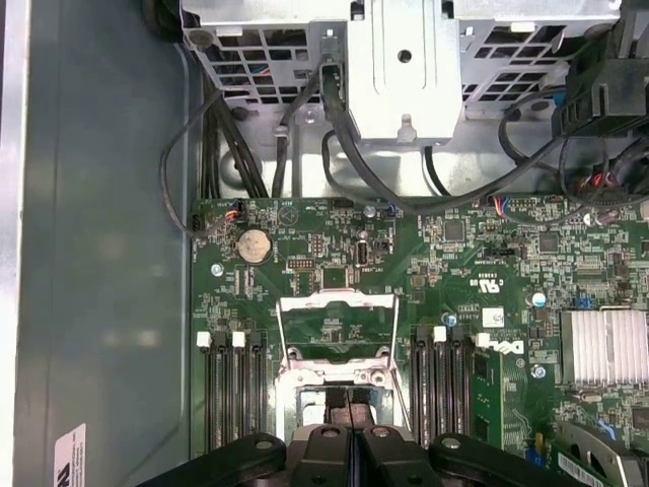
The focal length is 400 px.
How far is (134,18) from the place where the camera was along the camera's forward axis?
18.3cm

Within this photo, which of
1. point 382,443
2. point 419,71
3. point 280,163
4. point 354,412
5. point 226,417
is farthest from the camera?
point 280,163

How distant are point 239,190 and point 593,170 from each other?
22.1 cm

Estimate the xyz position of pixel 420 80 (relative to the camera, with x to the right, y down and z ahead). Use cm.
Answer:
(4.2, -7.1, 17.0)

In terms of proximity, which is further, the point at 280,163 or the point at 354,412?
the point at 280,163

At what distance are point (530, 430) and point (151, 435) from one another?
214 mm

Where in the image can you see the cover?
(338, 300)

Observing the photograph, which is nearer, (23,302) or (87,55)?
(23,302)

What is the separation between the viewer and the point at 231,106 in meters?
0.261

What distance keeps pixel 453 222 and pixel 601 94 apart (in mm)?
98

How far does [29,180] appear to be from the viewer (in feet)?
0.360

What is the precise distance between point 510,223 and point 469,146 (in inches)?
2.28

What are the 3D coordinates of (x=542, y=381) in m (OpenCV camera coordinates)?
(0.132, 0.081, 0.240)

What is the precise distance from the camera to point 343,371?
0.232 meters

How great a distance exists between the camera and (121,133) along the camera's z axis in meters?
0.170

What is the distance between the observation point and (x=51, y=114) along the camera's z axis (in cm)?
11.8

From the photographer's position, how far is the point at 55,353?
127 millimetres

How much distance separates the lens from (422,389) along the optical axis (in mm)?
239
